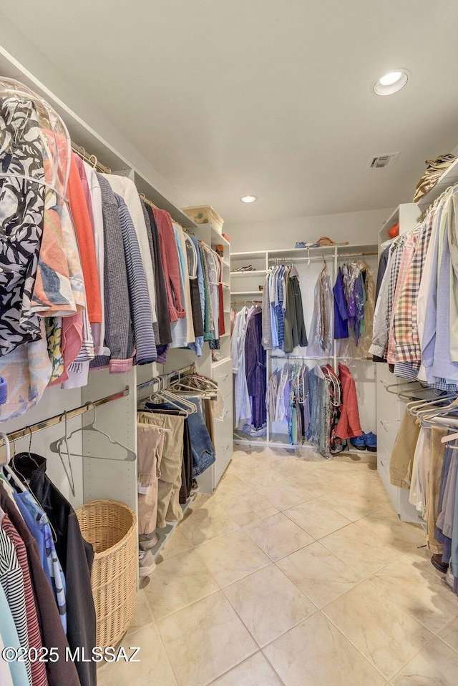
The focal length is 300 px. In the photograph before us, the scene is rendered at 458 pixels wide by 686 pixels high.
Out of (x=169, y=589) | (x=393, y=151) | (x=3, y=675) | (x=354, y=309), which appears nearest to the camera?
(x=3, y=675)

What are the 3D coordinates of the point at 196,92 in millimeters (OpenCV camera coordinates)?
(-173, -1334, 1582)

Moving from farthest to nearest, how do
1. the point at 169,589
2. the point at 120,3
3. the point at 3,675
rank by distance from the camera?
the point at 169,589 → the point at 120,3 → the point at 3,675

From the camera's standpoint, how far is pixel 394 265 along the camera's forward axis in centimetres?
189

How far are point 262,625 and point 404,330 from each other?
1.54 metres

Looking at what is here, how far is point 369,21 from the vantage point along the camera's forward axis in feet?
3.99

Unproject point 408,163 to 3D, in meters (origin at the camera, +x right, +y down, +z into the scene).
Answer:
(1.37, -1.37, 2.26)

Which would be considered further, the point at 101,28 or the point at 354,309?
the point at 354,309

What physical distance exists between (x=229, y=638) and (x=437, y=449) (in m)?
1.32

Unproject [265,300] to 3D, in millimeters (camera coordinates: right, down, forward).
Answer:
(396, -461, 3193)

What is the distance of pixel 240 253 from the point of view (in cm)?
333

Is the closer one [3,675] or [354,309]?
[3,675]

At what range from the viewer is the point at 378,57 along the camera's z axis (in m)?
1.38

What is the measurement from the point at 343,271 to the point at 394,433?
1694 mm

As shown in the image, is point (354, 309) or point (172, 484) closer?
point (172, 484)

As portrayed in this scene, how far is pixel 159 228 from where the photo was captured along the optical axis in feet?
4.74

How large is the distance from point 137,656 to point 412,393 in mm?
1996

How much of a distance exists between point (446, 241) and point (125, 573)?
1.98 metres

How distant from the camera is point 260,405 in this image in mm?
3359

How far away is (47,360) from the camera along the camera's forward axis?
0.73m

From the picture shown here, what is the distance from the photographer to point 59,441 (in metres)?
1.20

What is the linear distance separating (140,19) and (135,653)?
102 inches

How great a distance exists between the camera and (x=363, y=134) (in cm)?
193
